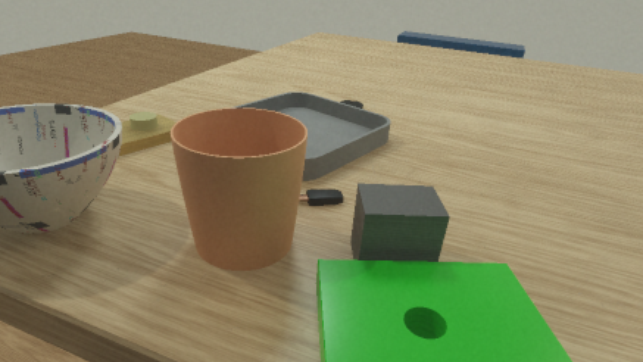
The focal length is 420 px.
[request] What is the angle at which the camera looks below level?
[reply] 28°
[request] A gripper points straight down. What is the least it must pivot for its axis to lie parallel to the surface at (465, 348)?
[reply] 90°
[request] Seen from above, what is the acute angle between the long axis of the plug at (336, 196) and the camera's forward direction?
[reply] 78°
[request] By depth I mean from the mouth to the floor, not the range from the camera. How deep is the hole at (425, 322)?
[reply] 0.6 inches
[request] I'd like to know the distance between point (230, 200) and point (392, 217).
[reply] 3.3 inches
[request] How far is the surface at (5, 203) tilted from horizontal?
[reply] 65°
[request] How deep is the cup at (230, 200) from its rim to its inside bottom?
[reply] 2.8 inches
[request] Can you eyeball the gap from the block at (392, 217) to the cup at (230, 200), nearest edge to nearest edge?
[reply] 1.3 inches
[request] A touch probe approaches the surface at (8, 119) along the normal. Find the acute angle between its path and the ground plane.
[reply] 13°
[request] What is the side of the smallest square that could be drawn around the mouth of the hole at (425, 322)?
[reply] 0.8 inches
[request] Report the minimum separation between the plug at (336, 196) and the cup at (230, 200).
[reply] 1.0 inches
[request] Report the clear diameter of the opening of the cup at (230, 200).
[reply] 2.7 inches
